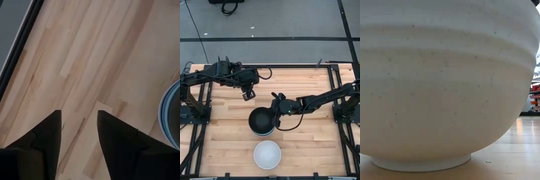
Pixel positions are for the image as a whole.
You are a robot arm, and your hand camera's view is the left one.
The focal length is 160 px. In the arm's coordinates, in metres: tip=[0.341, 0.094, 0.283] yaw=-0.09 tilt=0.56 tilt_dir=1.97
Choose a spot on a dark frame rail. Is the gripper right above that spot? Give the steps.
Dark frame rail: at (14, 59)
Spot straight below the gripper: (107, 116)
Error right in the image ≈ -0.248 m
Error up in the image ≈ 0.160 m
Image right, in the arm's axes = (cos(yaw), sin(yaw)) = (cos(-0.09), sin(-0.09)) = (0.996, -0.090)
Image up, in the arm's axes = (-sin(yaw), cos(yaw)) = (0.090, 0.996)
Move = error right × image right + error up × image up = -0.248 × (0.996, -0.090) + 0.160 × (0.090, 0.996) = (-0.233, 0.182) m
Target = tip + move = (0.341, 0.094) + (-0.233, 0.182) = (0.108, 0.276) m
Distance to move = √((-0.233)² + 0.182²) = 0.296 m
Lined up (within 0.02 m)? 0.296 ≥ 0.02, so no
